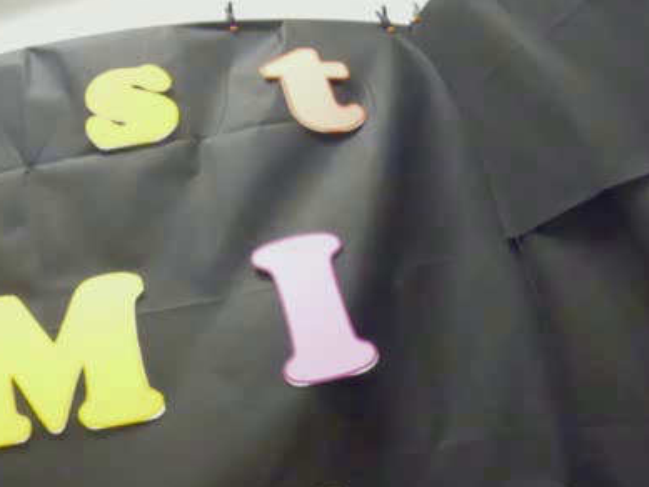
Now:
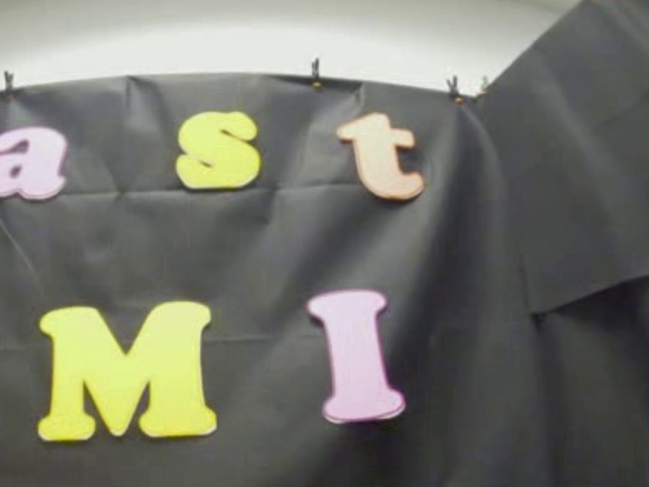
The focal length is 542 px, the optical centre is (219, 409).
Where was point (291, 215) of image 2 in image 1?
[220, 164]
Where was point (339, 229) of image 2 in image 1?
[277, 172]
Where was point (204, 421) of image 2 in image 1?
[150, 403]
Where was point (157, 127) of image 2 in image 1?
[62, 93]
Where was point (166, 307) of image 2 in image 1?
[92, 283]
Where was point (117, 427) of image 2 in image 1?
[55, 424]
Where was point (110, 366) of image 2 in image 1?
[39, 356]
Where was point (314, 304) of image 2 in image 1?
[258, 256]
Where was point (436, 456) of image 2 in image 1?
[423, 410]
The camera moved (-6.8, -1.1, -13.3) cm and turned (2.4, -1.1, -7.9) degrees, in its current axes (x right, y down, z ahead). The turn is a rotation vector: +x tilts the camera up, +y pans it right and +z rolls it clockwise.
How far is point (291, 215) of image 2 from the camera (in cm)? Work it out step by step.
Match in image 1: (220, 164)
Lens distortion: too large to triangulate
Estimated depth ≈ 106.0 cm
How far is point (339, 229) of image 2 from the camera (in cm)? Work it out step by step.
Match in image 1: (277, 172)
Lens distortion: too large to triangulate
Estimated depth ≈ 104.4 cm
